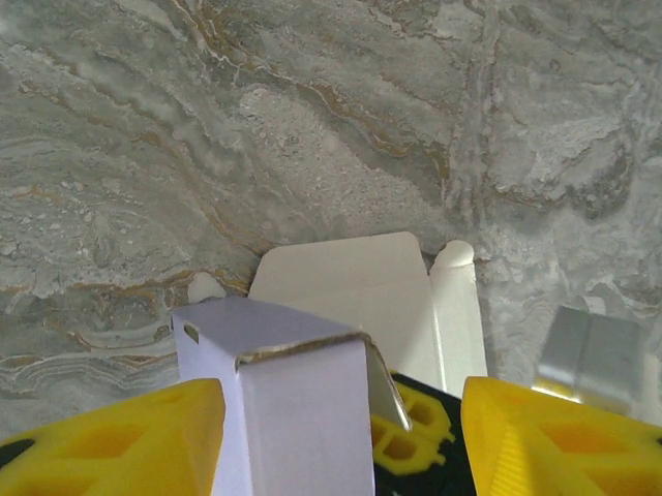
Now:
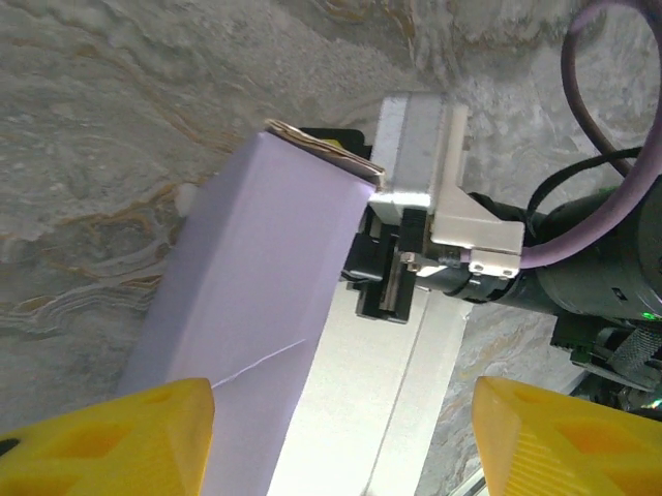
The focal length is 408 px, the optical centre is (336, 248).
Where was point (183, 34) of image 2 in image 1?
[239, 139]
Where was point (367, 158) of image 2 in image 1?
moved
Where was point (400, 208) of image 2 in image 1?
moved
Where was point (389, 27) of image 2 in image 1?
[426, 166]
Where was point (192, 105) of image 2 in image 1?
[230, 202]
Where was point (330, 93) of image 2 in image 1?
[360, 214]
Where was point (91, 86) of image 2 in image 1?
[144, 168]
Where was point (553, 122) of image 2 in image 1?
[568, 279]
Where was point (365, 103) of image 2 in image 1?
[390, 230]
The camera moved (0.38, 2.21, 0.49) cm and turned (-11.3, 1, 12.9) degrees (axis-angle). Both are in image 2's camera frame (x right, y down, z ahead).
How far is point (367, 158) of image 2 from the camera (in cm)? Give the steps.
Match in image 1: it moved, so can't triangulate
Depth ≈ 19.8 cm
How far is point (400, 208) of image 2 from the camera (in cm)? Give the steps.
Match in image 1: it moved, so can't triangulate
Depth ≈ 14.3 cm
